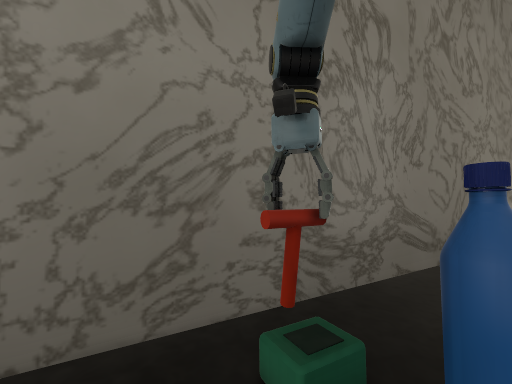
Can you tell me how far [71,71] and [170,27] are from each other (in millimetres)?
220

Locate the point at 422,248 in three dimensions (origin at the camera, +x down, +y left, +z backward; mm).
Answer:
(222, -654, -963)

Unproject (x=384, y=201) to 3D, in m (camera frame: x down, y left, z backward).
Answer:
(0.033, -0.451, -0.860)

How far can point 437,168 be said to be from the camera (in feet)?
3.43

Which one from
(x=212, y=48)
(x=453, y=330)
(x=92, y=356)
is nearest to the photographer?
(x=453, y=330)

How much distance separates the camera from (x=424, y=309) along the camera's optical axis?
535 millimetres

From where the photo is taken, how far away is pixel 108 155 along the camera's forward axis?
1.515ft

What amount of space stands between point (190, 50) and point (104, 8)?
0.549 ft

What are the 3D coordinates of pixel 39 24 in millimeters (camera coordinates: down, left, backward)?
(-288, 372, -421)

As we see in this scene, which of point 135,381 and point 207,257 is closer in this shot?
point 135,381

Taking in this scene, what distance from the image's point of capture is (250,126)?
0.61 metres

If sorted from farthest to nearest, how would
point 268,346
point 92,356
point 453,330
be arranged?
point 92,356 → point 268,346 → point 453,330

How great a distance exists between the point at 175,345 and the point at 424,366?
1.245 feet

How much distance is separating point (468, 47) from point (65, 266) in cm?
185.1

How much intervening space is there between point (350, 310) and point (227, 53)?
655mm

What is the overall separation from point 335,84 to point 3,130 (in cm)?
78.9

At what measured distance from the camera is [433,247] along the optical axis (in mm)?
1003

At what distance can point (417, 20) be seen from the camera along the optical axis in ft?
3.35

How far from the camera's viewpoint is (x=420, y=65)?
3.336 ft

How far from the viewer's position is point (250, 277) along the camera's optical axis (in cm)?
59.4

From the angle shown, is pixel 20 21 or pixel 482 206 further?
pixel 20 21

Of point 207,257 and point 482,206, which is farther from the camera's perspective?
point 207,257

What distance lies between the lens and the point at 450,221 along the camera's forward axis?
1080mm
